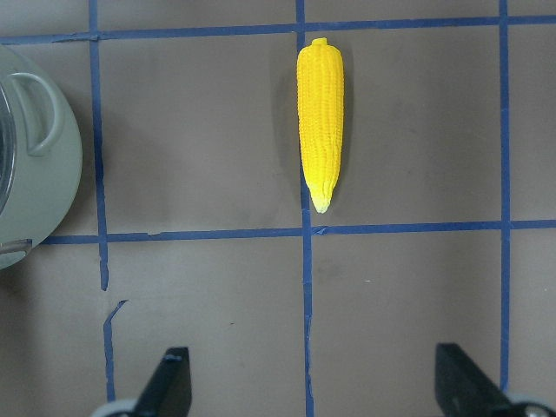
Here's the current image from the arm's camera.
How far apart, point to point, are pixel [228, 152] and pixel [137, 31] in cm? Number only.
Answer:
17.5
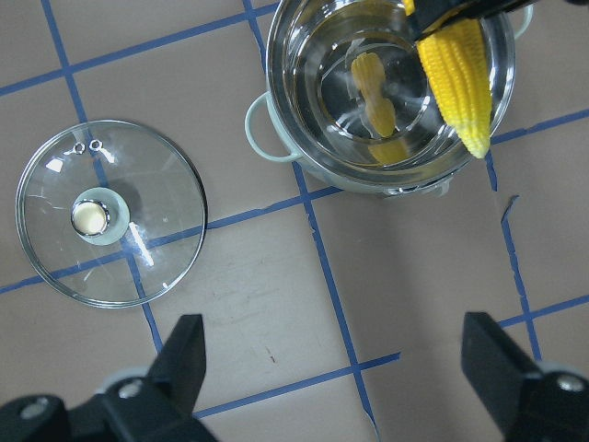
How far apart, point to point, are pixel [397, 27] and pixel [69, 79] in cm? Number only.
Answer:
40.1
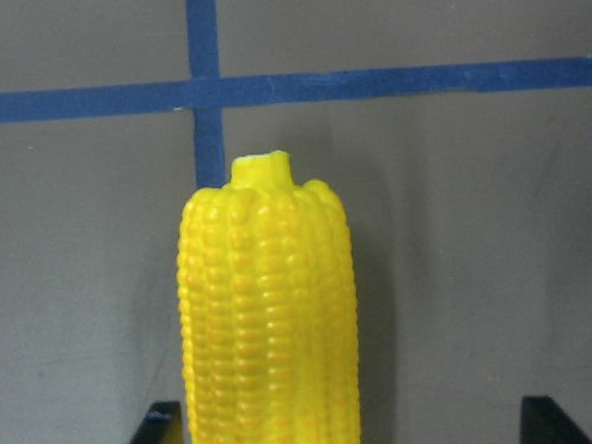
How far apart, point to point, are pixel [354, 250] and pixel [364, 225] in cm? Number only.
Answer:
0.9
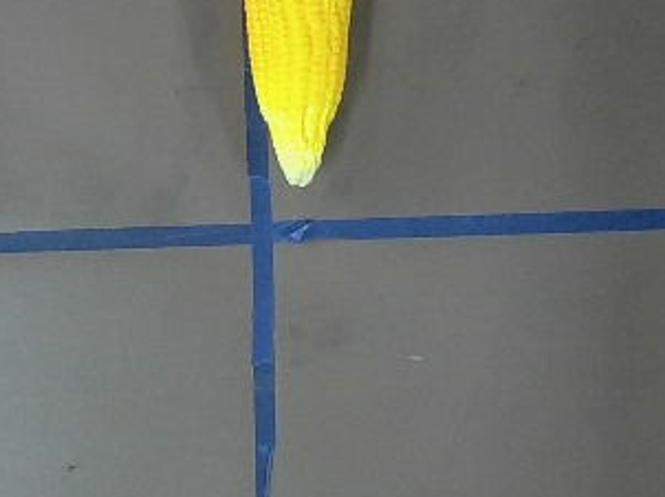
How far apart, point to point, are pixel [289, 62] and pixel [241, 161] in cm? Number only.
Answer:
6.1
